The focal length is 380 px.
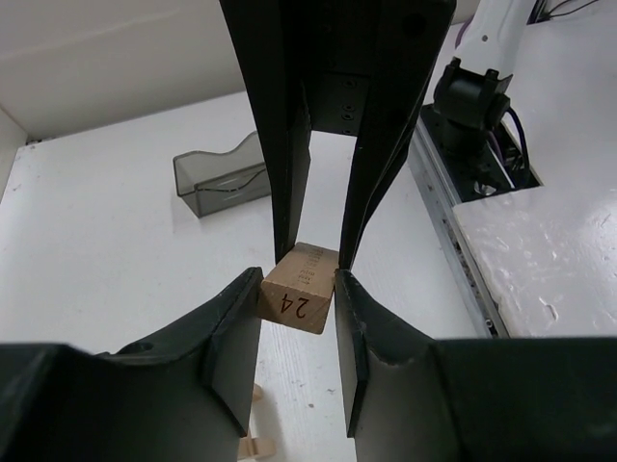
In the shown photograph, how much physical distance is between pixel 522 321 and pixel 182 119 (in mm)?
640

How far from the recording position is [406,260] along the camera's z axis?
499 mm

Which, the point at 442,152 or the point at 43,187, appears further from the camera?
the point at 43,187

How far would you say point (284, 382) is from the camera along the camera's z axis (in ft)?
1.451

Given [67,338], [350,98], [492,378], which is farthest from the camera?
[67,338]

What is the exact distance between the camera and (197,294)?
515mm

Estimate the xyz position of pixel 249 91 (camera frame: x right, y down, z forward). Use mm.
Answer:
(-23, -55, 142)

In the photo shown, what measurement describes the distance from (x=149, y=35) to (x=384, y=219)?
0.517 meters

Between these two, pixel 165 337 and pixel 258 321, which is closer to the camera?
pixel 165 337

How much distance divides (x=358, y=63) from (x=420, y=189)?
428 mm

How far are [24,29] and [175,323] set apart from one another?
0.764 meters

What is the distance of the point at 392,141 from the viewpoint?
0.142 meters

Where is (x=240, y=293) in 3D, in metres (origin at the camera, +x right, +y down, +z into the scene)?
(-0.022, 0.017, 0.115)

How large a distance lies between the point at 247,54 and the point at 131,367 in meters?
0.117

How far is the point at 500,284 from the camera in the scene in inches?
18.20

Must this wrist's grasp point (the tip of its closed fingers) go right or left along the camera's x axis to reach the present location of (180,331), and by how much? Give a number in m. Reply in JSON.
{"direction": "left", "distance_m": 0.024}

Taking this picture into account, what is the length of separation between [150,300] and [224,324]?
1.565ft

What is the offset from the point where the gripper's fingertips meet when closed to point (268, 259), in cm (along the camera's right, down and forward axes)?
(-5.4, 1.6, 37.8)

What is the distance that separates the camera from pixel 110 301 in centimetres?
52.8

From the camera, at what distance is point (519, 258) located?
476 mm

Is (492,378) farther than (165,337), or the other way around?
(165,337)

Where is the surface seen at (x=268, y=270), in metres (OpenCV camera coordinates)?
(-0.059, 0.047, 0.518)

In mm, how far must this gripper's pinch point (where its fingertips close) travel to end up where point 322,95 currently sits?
85

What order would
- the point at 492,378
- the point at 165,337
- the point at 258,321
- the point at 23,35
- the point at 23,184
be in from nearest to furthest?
the point at 492,378
the point at 165,337
the point at 258,321
the point at 23,35
the point at 23,184

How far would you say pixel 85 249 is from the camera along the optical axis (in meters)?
0.580

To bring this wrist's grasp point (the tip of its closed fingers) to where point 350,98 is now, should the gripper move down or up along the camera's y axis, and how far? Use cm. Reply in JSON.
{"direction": "up", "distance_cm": 7.9}

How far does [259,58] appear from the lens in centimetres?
13.2
